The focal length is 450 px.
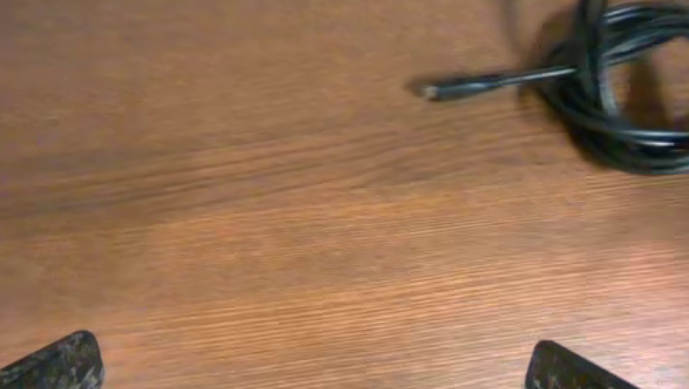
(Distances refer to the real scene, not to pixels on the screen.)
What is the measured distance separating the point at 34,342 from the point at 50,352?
17.4 cm

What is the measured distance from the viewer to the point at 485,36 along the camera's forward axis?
0.287 meters

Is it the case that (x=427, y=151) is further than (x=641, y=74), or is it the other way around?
(x=641, y=74)

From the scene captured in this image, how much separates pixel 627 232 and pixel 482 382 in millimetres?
121

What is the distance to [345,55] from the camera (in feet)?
0.896

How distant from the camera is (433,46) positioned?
281 mm

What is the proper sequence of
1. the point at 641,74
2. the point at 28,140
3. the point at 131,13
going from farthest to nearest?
the point at 641,74 → the point at 131,13 → the point at 28,140

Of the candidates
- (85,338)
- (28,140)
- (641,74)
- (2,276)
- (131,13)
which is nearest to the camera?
(85,338)

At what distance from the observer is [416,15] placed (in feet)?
0.940

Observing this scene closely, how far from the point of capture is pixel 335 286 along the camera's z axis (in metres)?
0.233

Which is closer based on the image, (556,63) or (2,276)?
(2,276)

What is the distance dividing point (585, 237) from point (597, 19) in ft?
0.397

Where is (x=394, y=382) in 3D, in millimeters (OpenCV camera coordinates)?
(25, 94, 223)

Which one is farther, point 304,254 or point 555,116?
point 555,116

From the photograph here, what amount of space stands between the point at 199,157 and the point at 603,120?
227 millimetres

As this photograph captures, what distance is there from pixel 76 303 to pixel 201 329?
0.213 feet

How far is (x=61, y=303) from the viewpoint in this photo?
216 mm

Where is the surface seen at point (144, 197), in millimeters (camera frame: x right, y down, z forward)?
(-108, 2, 236)

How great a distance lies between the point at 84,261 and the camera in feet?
0.732

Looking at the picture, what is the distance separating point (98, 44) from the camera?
0.259 meters

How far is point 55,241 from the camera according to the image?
224 mm

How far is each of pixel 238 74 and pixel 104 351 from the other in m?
0.166

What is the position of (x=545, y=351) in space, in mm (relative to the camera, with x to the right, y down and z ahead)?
(41, 32, 93)
